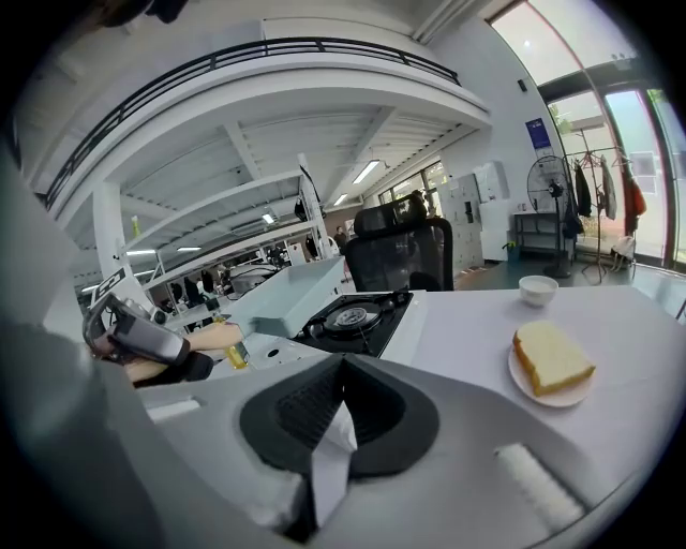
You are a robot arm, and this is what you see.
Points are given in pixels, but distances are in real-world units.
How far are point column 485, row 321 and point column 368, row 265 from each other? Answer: about 0.567 m
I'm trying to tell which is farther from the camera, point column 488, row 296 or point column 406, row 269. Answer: point column 406, row 269
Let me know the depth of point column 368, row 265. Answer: about 0.791 m
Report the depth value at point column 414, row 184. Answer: about 4.159 m
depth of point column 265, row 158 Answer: about 2.152 m
